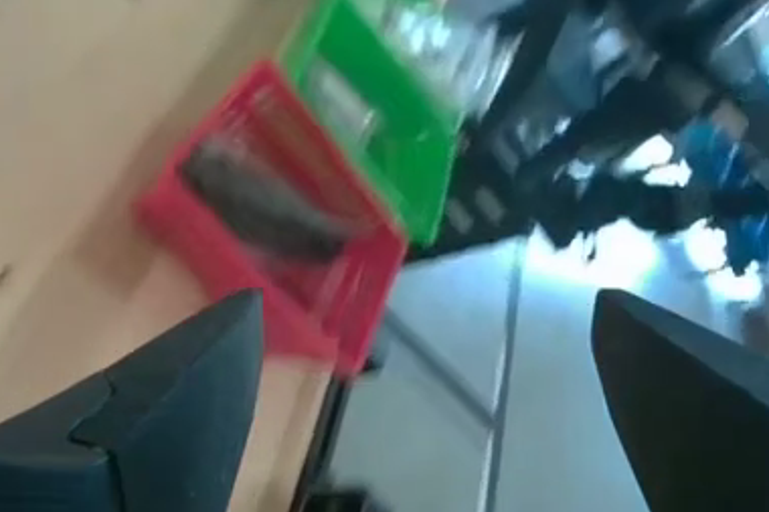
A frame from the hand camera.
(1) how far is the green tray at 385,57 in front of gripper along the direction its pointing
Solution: The green tray at 385,57: 0.397 meters.
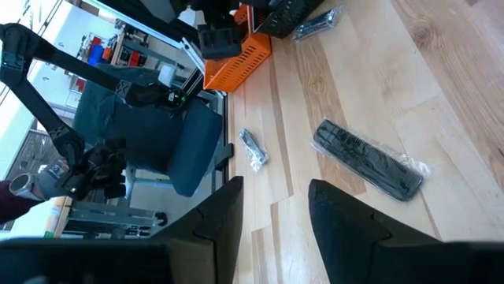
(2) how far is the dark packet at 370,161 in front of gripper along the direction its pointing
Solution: The dark packet at 370,161: 0.122 meters.
